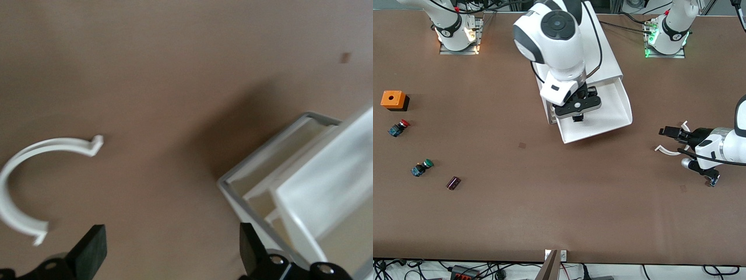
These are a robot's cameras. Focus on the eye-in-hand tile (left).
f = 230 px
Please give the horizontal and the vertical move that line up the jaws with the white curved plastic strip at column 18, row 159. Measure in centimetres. Move the gripper 22.1 cm to the left and 2.7 cm up.
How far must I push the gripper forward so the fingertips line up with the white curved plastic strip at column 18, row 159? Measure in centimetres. It's 14.2 cm.
